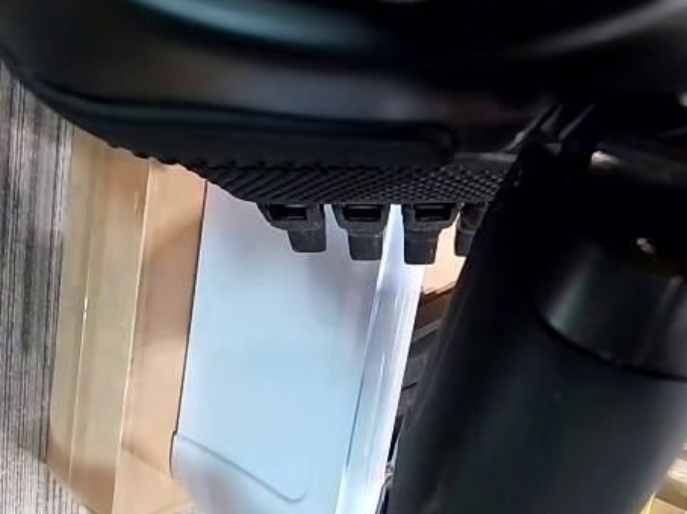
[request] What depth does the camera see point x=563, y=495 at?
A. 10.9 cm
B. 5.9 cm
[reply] B.
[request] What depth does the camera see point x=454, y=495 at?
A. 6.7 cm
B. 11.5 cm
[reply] A.
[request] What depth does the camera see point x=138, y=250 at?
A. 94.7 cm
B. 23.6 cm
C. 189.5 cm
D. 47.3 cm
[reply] D.
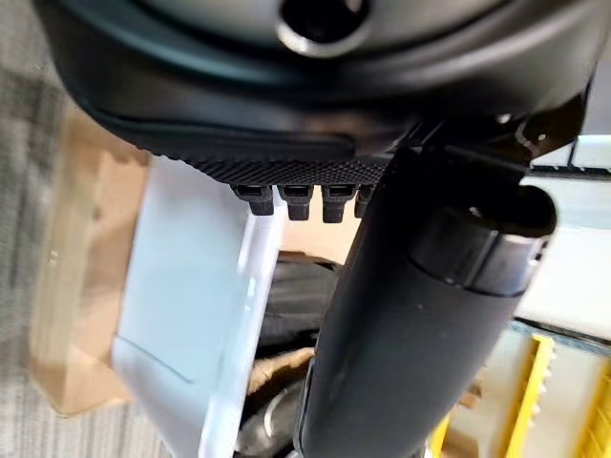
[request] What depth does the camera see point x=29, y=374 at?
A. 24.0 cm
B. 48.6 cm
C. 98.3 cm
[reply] B.
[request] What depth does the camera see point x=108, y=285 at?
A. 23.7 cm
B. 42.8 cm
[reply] B.
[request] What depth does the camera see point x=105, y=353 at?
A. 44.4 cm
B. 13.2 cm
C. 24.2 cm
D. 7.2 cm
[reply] A.
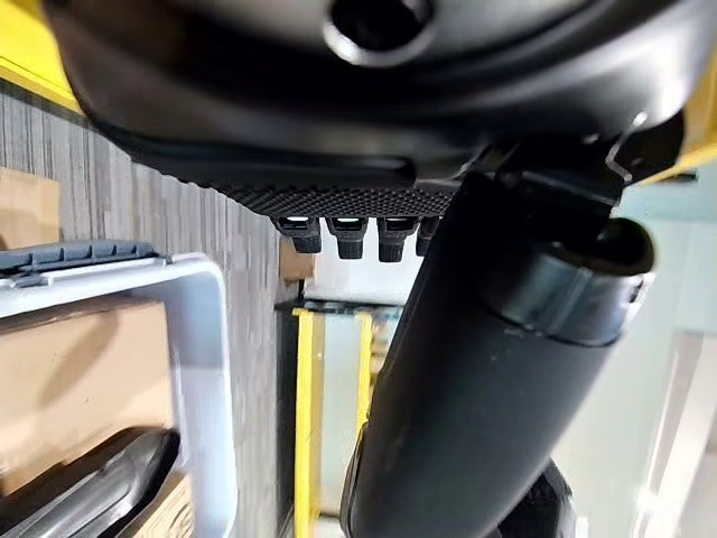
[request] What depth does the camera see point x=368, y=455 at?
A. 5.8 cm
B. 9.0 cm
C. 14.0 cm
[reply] B.
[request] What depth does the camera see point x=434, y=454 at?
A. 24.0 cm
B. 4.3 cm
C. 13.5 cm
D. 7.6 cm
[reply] D.
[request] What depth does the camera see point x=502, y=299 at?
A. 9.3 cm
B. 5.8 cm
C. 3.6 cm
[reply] B.
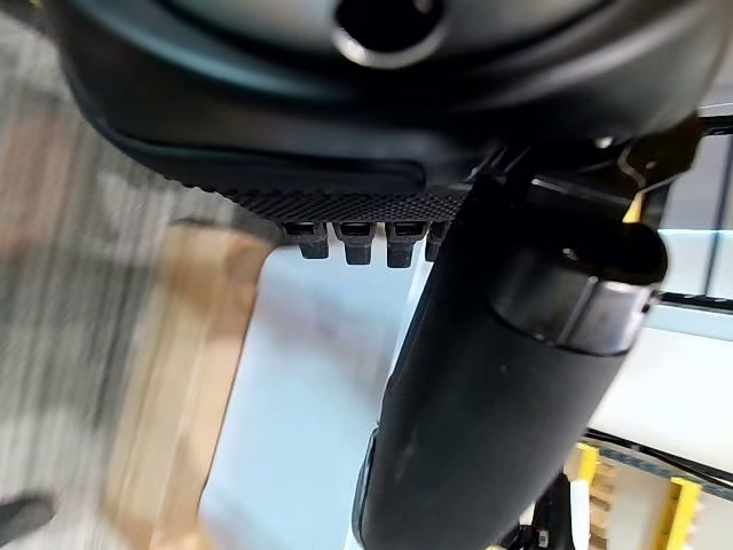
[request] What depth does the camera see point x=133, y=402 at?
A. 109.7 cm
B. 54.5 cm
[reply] B.
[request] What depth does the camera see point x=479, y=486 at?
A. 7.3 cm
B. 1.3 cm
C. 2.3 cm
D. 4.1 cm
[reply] A.
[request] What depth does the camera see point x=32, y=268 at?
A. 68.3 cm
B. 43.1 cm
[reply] B.
